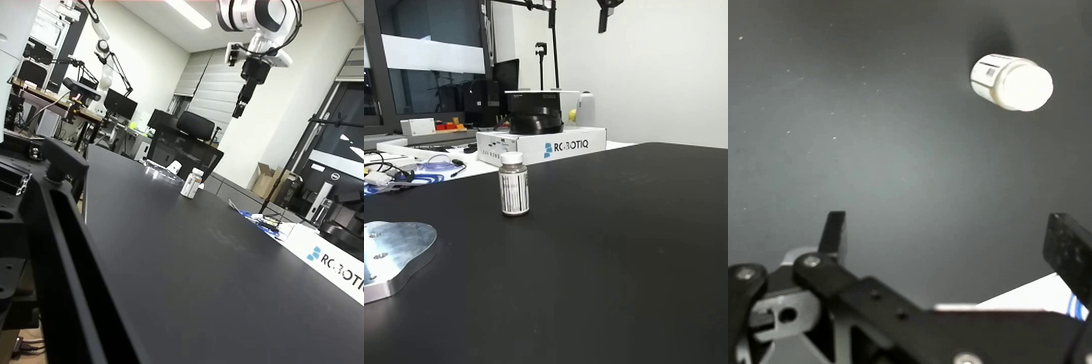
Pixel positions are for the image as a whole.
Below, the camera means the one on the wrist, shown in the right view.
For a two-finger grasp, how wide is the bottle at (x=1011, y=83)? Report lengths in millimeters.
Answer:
Best guess: 52 millimeters.
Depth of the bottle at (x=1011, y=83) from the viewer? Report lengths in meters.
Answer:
Depth: 0.353 meters.
